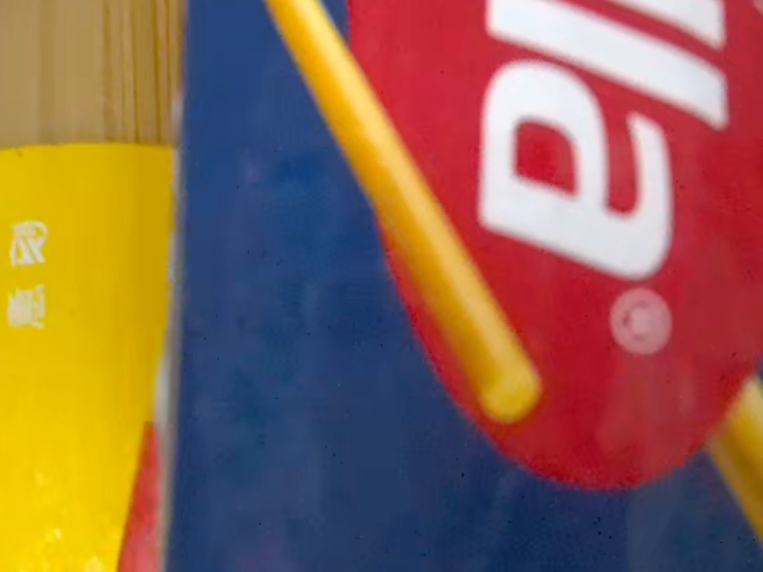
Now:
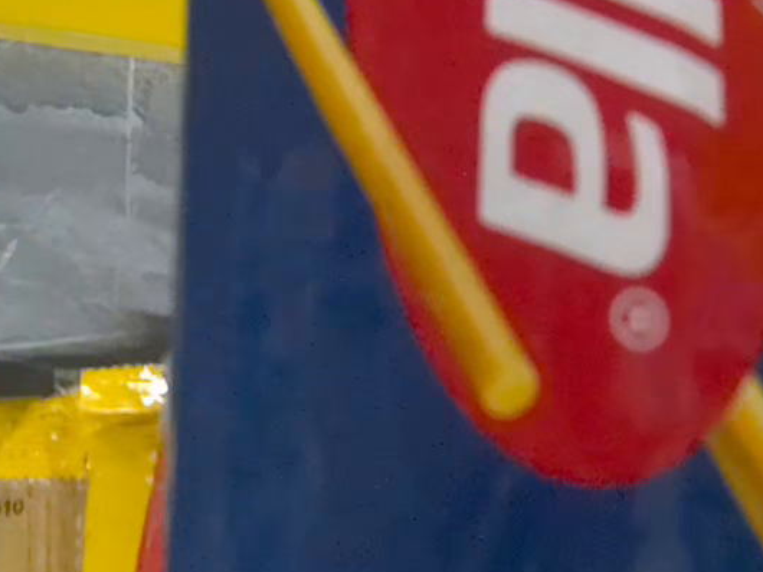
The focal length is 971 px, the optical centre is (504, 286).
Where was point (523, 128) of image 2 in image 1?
moved
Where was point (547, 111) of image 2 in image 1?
moved
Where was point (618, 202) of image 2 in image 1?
moved
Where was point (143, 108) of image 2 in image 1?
out of view
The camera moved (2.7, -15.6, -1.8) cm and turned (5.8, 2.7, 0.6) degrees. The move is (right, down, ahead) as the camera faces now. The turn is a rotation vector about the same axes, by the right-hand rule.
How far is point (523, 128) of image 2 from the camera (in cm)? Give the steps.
Same point in image 1: it moved, so can't triangulate
Depth by eye ≈ 6.1 cm
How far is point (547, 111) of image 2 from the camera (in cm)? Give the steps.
Same point in image 1: it moved, so can't triangulate
Depth by eye ≈ 6.2 cm
